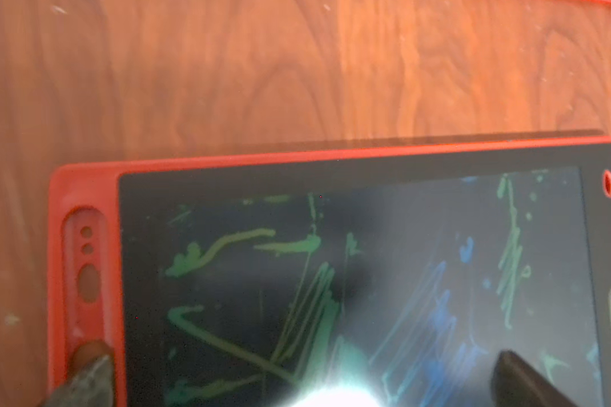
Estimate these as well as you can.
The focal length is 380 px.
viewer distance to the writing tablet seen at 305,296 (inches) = 4
